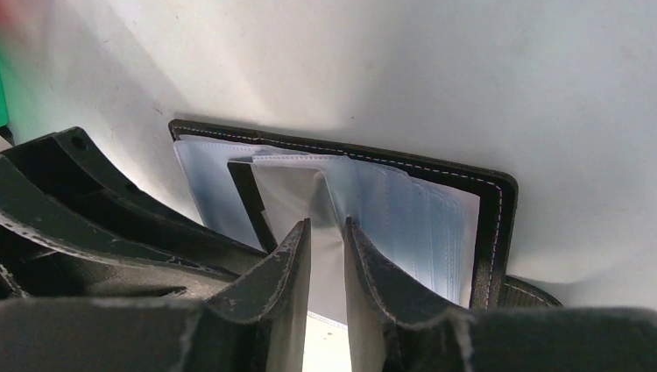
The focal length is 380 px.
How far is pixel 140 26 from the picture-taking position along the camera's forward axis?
6.53 inches

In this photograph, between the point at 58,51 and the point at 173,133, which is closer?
the point at 173,133

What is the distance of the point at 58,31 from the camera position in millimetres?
209

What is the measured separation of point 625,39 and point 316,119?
8.9 centimetres

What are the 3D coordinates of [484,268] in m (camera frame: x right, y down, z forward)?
(0.051, 0.027, 0.123)

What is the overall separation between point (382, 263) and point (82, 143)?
0.526 feet

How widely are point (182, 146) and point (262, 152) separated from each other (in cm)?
5.0

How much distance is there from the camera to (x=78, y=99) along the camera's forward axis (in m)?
0.241

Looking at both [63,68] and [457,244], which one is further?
[63,68]

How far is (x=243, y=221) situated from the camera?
0.610ft

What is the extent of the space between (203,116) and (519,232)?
13.8 cm

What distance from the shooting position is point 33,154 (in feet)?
0.536

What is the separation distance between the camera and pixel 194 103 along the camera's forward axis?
173 millimetres

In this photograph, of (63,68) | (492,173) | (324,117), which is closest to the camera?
(492,173)

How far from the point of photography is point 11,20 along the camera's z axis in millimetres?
236

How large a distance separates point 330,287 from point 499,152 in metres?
0.104

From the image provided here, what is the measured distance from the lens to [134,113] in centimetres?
20.8

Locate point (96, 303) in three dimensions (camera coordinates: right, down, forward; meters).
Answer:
(-0.021, 0.010, 0.033)

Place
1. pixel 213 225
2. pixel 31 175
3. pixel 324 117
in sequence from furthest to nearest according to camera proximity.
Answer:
pixel 213 225 → pixel 31 175 → pixel 324 117

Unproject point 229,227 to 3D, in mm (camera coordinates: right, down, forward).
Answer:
(-51, 22, 196)

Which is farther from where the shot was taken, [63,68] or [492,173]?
[63,68]

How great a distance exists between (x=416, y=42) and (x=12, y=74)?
1.042 feet

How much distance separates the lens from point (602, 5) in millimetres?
77
